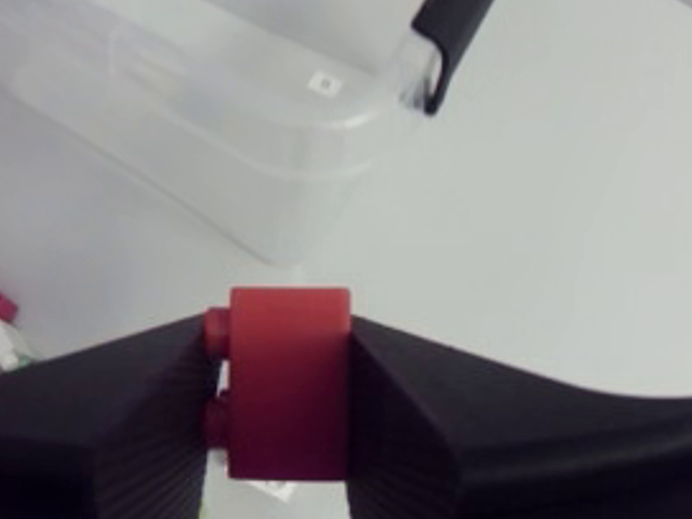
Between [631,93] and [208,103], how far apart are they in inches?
13.66

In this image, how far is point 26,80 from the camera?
0.866 feet

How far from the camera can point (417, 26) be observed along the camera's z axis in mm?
136

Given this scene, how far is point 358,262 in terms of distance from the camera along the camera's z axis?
12.01 inches

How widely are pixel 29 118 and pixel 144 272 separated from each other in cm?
13.1

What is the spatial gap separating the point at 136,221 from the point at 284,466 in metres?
0.241

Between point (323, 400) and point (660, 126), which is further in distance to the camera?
point (660, 126)

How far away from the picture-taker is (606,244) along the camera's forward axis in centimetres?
32.4

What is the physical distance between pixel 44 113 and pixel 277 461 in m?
0.304

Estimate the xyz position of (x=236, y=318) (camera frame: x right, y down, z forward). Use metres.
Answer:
(-0.016, 0.009, 0.086)

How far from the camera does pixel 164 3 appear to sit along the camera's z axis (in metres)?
0.352

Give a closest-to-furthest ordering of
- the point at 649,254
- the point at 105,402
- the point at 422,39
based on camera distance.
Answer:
the point at 105,402
the point at 422,39
the point at 649,254

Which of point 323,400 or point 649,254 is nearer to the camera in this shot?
point 323,400

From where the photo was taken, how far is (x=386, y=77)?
132 mm

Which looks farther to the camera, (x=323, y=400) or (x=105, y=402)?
(x=323, y=400)

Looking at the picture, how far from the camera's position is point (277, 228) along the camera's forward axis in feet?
0.804

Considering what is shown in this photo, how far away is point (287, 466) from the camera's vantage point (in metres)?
0.088

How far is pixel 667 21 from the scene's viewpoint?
403 millimetres

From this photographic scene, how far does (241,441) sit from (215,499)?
0.196 meters

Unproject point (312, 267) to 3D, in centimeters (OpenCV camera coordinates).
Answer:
(-1.7, 0.4, 30.1)

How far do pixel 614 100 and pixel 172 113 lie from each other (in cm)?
33.0

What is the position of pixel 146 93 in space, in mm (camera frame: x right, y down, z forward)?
(-50, -42, 137)

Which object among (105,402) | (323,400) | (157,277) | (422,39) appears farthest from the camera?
(157,277)
